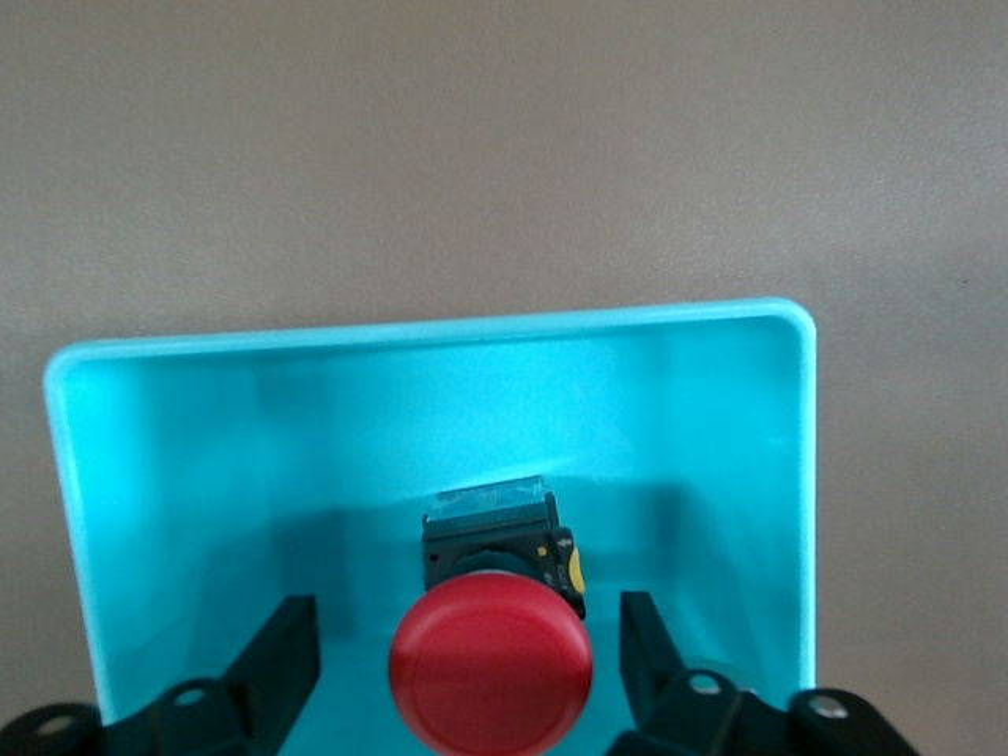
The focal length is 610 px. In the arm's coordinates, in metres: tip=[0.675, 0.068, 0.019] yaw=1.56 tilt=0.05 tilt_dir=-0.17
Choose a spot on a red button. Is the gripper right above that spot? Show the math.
Red button: at (490, 662)
Where the gripper would land: (470, 615)
Gap right in the picture ~ 0.008 m
Gap up in the picture ~ 0.017 m, ignoring height (the point only appears below the landing spot because of the viewpoint)
Picture right, in the arm's axes = (cos(yaw), sin(yaw)) = (cos(1.56), sin(1.56)) = (0.011, 1.000)
Picture up, in the arm's axes = (-sin(yaw), cos(yaw)) = (-1.000, 0.011)
Move = gap right * picture right + gap up * picture up = 0.008 * (0.011, 1.000) + 0.017 * (-1.000, 0.011) = (-0.017, 0.008) m
Goal = tip + move = (0.675, 0.068) + (-0.017, 0.008) = (0.658, 0.076) m
Length of the move = sqrt((-0.017)**2 + 0.008**2) = 0.019 m
Lined up (within 0.02 m)? 0.019 < 0.02, so yes
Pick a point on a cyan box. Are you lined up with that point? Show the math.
Cyan box: at (188, 459)
Where the gripper would land: (470, 615)
Gap right in the picture ~ -0.067 m
Gap up in the picture ~ 0.047 m
Picture right, in the arm's axes = (cos(yaw), sin(yaw)) = (cos(1.56), sin(1.56)) = (0.011, 1.000)
Picture up, in the arm's axes = (-sin(yaw), cos(yaw)) = (-1.000, 0.011)
Move = gap right * picture right + gap up * picture up = -0.067 * (0.011, 1.000) + 0.047 * (-1.000, 0.011) = (-0.048, -0.066) m
Goal = tip + move = (0.675, 0.068) + (-0.048, -0.066) = (0.627, 0.002) m
Length of the move = sqrt((-0.048)**2 + (-0.066)**2) = 0.082 m
Lined up (within 0.02 m)? 0.082 >= 0.02, so no
